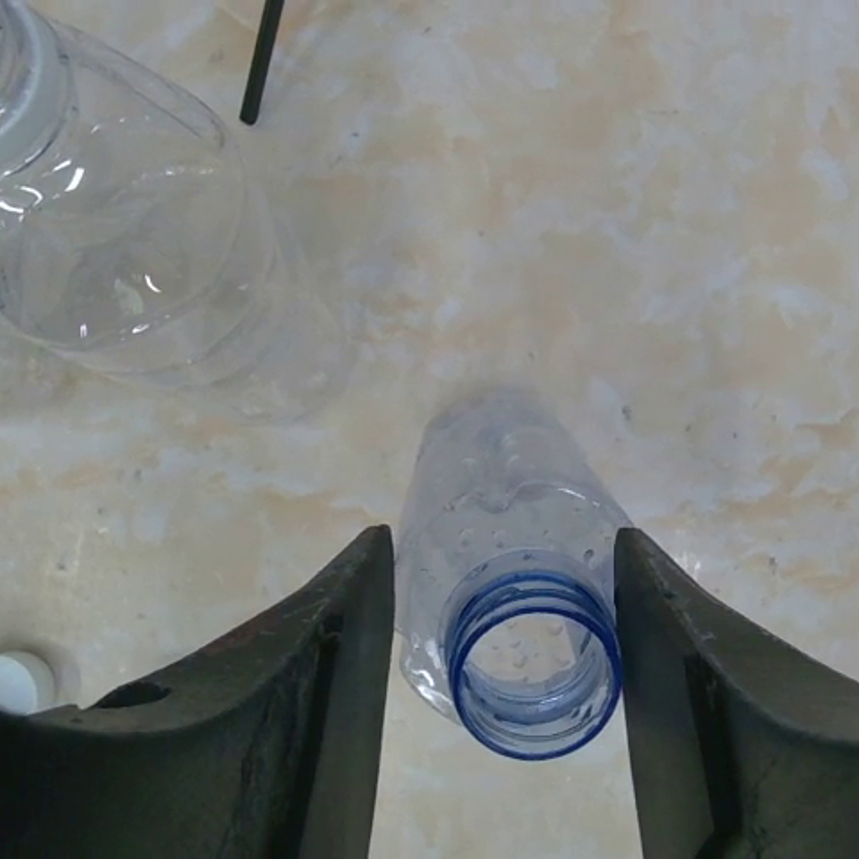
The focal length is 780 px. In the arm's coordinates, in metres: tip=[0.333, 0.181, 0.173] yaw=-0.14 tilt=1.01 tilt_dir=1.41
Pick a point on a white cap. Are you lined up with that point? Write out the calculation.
White cap: pixel (8, 679)
Spot straight below the gripper: (498, 544)
Offset right in the image ≈ -0.177 m
Offset up in the image ≈ -0.050 m
Image right, in the arm's axes = (cos(yaw), sin(yaw)) = (cos(-0.14), sin(-0.14)) = (0.990, -0.140)
Image up, in the arm's axes = (-sin(yaw), cos(yaw)) = (0.140, 0.990)
Move = offset right × image right + offset up × image up = -0.177 × (0.990, -0.140) + (-0.050) × (0.140, 0.990) = (-0.182, -0.025) m
New position = tip + move = (0.333, 0.181) + (-0.182, -0.025) = (0.151, 0.156) m
Distance to move = √((-0.182)² + (-0.025)²) = 0.184 m
Lined up (within 0.02 m)? 0.184 ≥ 0.02, so no
